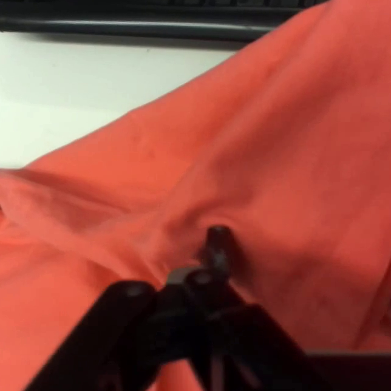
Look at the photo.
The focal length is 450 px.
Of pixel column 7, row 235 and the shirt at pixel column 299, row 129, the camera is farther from pixel column 7, row 235.
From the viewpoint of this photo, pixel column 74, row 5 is 23.2cm away.
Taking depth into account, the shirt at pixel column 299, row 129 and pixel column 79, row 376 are 11.1cm apart.
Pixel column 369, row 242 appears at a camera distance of 14.9cm.
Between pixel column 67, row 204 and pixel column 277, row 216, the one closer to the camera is pixel column 277, row 216.
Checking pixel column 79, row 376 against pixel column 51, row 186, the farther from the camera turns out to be pixel column 51, row 186.
